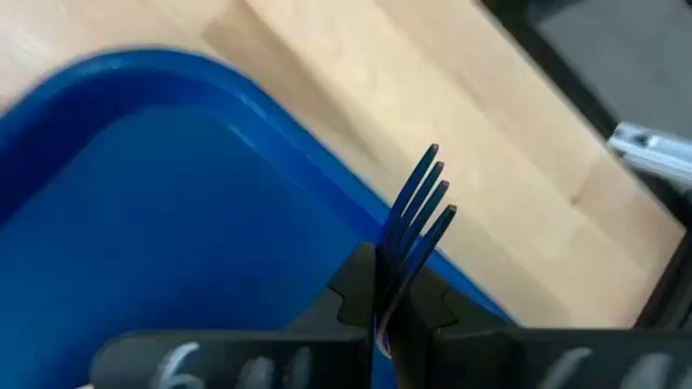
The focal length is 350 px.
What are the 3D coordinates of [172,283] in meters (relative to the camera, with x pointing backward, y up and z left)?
(-0.180, -0.045, 0.091)

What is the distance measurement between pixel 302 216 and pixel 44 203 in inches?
4.84

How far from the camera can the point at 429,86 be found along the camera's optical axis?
0.220 metres

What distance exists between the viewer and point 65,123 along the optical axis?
0.525 ft

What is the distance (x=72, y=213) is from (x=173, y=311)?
68 millimetres

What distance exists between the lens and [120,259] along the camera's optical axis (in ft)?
0.569

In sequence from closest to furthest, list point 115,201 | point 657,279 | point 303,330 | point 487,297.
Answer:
point 303,330, point 115,201, point 487,297, point 657,279

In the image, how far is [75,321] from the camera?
0.169 meters

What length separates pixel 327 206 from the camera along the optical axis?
0.203 metres

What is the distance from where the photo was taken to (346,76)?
204 mm

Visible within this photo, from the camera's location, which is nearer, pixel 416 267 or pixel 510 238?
pixel 416 267

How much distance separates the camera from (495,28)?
0.763 feet

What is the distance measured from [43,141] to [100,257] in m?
0.059

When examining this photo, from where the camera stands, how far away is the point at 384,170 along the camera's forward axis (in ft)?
0.704

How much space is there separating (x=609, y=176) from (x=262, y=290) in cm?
26.9

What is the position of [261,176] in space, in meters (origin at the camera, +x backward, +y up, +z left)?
(-0.192, 0.011, 0.048)

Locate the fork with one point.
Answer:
(416, 220)

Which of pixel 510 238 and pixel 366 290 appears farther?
pixel 510 238
